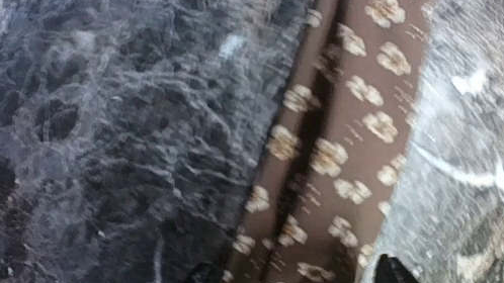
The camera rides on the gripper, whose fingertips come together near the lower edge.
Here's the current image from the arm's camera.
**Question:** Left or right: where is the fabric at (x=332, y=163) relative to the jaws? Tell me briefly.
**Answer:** Looks like right.

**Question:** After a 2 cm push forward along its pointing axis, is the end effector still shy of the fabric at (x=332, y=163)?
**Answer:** Yes

